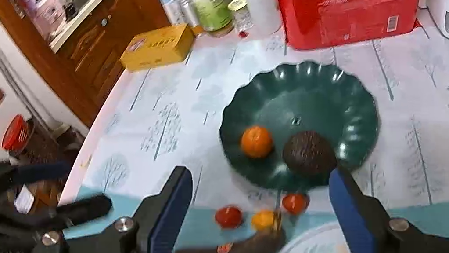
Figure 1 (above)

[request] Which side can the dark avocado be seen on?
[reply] right
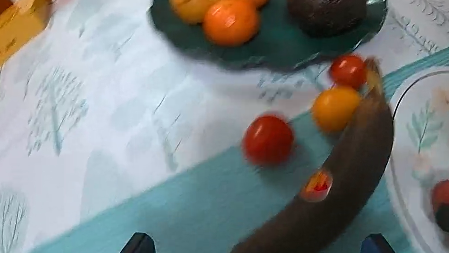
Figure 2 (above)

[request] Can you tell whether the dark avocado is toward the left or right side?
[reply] right
